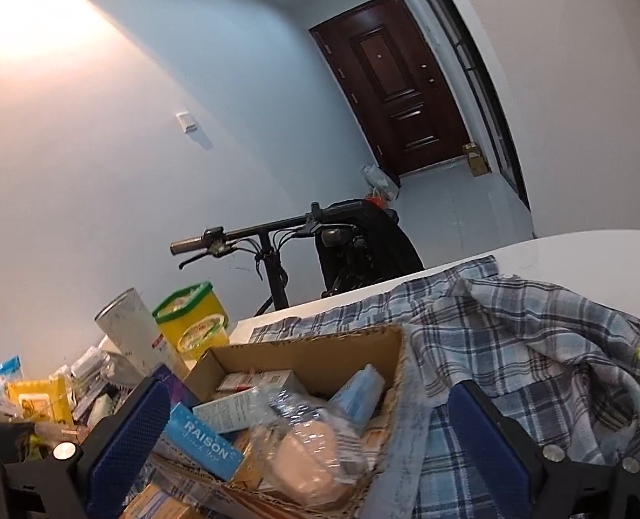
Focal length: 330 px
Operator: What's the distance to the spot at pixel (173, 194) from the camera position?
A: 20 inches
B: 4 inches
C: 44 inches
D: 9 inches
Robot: C
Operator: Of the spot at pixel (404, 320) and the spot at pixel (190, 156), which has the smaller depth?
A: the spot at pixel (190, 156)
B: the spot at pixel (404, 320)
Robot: B
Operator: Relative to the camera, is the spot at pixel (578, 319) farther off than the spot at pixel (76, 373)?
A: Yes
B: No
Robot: B
